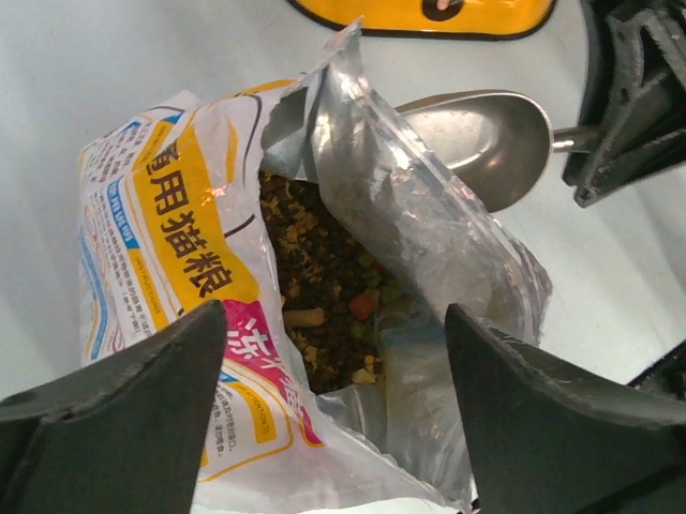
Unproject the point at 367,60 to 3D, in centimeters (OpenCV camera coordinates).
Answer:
(2.6, -21.5, 50.3)

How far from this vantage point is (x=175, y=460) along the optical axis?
0.340 ft

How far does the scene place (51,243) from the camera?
15.47 inches

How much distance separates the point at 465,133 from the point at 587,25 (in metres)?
0.088

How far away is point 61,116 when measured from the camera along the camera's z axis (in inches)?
16.30

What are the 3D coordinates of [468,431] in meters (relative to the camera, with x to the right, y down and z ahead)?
(0.034, 0.046, 0.123)

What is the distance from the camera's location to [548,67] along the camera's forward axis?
1.856 feet

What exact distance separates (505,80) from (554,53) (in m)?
0.089

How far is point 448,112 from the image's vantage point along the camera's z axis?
0.274 meters

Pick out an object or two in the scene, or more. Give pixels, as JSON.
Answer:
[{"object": "kibble", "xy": [326, 269]}]

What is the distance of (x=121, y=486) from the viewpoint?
0.079 meters

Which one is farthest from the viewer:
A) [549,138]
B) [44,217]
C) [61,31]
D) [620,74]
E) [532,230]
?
[532,230]

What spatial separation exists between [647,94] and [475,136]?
0.091 metres

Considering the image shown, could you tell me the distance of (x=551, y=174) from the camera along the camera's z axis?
0.539 meters

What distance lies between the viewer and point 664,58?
0.226m

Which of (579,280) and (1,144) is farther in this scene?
(579,280)

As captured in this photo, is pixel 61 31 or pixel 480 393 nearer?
pixel 480 393

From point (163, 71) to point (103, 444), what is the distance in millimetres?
449
